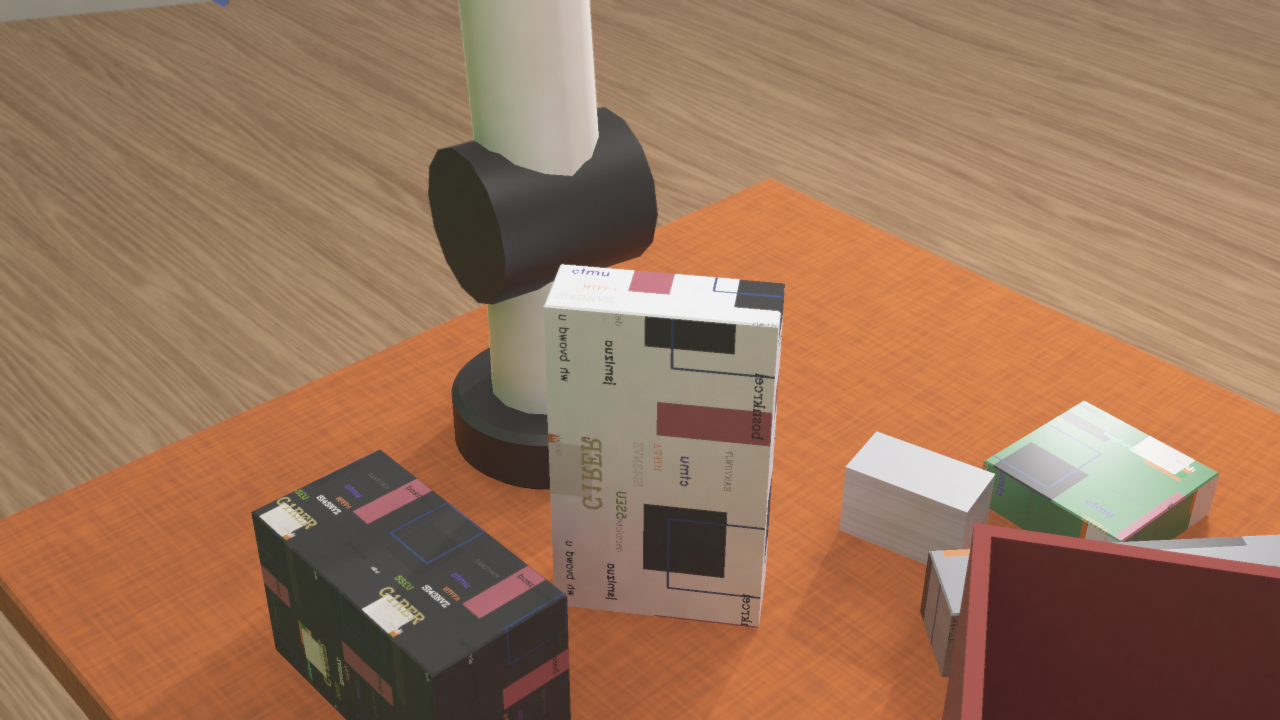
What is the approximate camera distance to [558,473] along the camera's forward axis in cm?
66.0

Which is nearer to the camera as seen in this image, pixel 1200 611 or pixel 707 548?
pixel 1200 611

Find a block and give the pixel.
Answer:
(913,498)

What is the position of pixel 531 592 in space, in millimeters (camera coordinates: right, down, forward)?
(-43, 91, 593)

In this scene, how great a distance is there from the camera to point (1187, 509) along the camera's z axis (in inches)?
29.10

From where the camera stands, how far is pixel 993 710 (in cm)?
61.0

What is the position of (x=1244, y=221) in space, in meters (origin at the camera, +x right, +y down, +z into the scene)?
(1.149, -0.263, 2.869)

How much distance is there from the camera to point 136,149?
310.6 centimetres

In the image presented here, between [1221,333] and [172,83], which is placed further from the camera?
[172,83]

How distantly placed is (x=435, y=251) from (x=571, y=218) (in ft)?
6.853

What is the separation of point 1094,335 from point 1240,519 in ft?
0.568

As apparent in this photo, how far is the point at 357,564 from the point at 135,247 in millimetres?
2327

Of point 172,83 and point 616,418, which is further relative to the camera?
point 172,83

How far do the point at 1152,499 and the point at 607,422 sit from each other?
0.915 ft

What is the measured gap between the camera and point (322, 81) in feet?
11.152

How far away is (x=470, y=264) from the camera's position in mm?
727

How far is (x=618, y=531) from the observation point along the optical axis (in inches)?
26.48

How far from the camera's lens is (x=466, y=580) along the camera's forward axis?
598 millimetres
